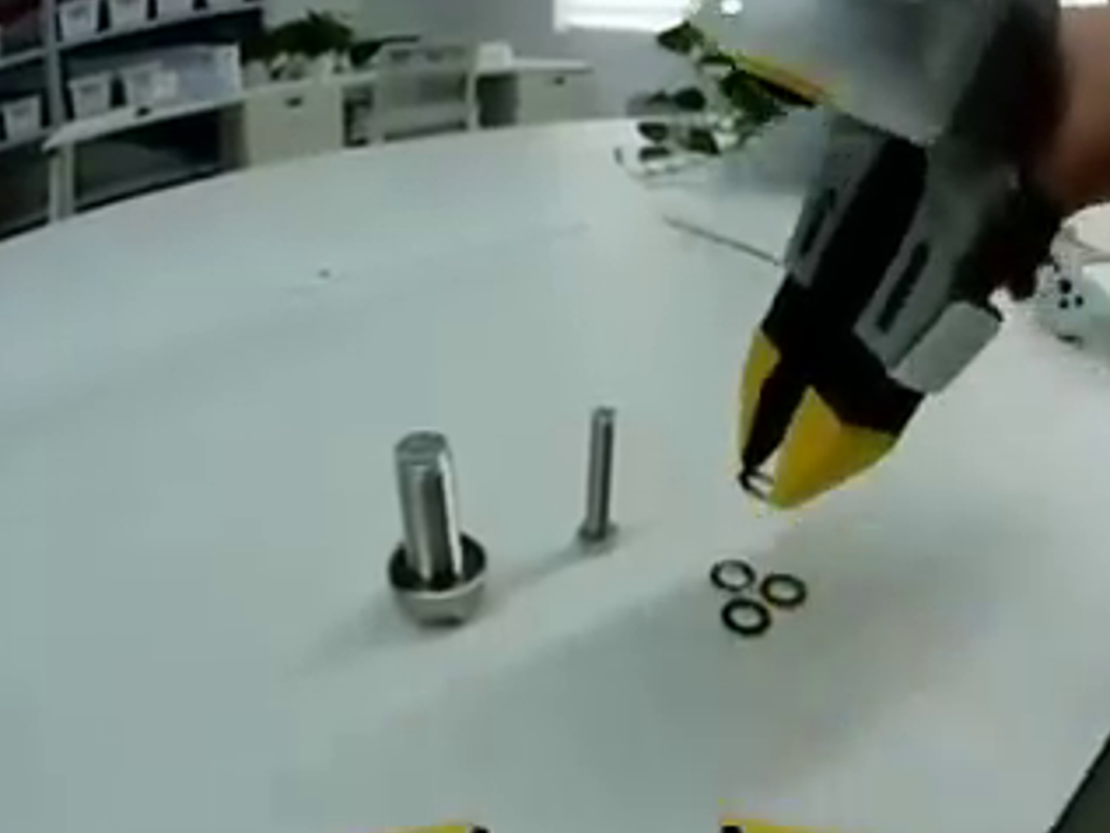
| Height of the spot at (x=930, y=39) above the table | 20.5 cm |
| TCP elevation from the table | 8.3 cm |
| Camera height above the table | 19.8 cm |
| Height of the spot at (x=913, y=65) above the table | 19.8 cm |
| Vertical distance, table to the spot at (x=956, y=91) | 19.4 cm |
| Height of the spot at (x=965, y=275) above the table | 14.7 cm |
